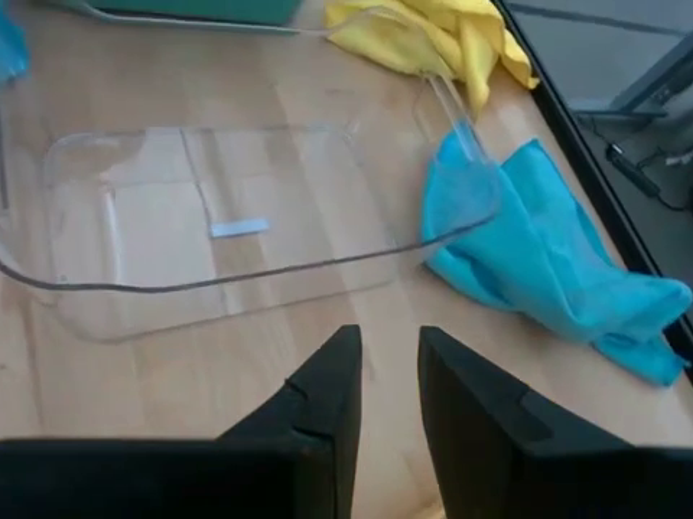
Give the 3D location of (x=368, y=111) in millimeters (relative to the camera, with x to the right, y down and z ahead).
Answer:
(20, -131, 416)

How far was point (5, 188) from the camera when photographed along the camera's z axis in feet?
0.904

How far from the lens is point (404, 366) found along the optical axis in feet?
1.019

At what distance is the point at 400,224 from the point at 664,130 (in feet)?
7.638

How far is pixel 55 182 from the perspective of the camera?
0.945ft

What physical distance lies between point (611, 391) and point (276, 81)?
36.8cm

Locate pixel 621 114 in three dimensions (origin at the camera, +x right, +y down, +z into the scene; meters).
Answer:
(1.172, -0.618, 1.980)

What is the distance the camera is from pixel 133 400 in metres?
0.246

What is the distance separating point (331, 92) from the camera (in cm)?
40.9

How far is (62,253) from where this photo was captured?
269 mm

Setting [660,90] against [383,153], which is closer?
[383,153]

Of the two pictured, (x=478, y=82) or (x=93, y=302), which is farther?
(x=478, y=82)

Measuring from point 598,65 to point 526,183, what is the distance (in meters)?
2.247

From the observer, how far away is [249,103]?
0.371 m

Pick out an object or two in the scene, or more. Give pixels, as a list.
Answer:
- clear basket [204,216]

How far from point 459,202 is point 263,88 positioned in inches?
7.26

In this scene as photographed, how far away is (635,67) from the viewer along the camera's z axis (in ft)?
7.646

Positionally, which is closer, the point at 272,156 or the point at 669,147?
the point at 272,156
